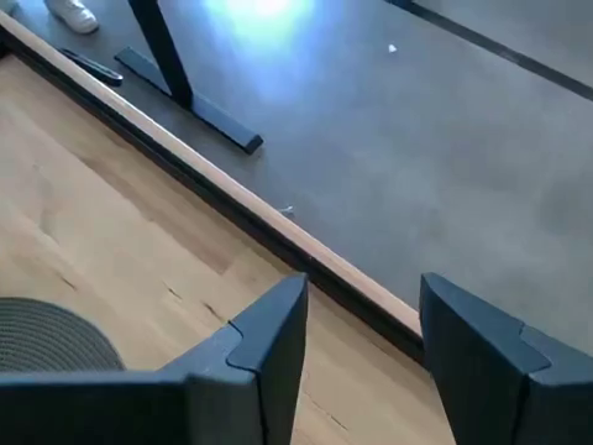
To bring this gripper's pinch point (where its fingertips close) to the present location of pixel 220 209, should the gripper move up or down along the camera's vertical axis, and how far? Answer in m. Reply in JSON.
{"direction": "up", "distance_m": 0.034}

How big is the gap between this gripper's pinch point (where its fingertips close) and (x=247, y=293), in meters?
0.339

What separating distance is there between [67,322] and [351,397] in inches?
11.82

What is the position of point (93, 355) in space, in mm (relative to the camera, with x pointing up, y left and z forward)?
(-132, 201, 415)

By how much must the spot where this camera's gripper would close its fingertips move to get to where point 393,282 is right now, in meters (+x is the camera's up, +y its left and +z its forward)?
(-0.169, -0.285, 1.127)

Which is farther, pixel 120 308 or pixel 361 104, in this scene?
pixel 361 104

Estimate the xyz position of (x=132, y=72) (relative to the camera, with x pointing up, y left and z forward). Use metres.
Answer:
(0.587, 0.635, 1.617)

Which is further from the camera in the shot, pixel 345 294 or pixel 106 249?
pixel 106 249

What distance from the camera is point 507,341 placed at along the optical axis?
65 millimetres

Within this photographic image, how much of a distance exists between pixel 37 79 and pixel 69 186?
198 mm

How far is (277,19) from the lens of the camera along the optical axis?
179.0cm

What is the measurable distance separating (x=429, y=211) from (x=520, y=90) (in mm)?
699

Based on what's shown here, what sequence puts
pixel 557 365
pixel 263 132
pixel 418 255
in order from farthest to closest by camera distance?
1. pixel 263 132
2. pixel 418 255
3. pixel 557 365

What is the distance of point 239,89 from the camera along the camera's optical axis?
1.618 metres

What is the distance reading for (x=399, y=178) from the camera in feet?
4.565

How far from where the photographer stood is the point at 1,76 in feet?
1.961

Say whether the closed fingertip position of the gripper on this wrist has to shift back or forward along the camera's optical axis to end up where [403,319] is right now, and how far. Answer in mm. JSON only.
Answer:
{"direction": "forward", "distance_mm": 288}

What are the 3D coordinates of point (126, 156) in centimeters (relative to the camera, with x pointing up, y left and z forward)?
(8.3, 21.2, 52.3)

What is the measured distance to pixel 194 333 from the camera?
42.0 centimetres

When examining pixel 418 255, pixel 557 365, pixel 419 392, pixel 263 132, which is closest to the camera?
pixel 557 365

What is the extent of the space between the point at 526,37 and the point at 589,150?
0.610 meters

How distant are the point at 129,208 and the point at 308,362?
0.276 m

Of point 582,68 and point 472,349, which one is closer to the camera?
point 472,349

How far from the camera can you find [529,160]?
4.561ft

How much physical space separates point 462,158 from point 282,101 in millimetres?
719

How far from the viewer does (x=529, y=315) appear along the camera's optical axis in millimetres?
1151

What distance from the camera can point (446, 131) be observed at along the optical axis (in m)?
1.466
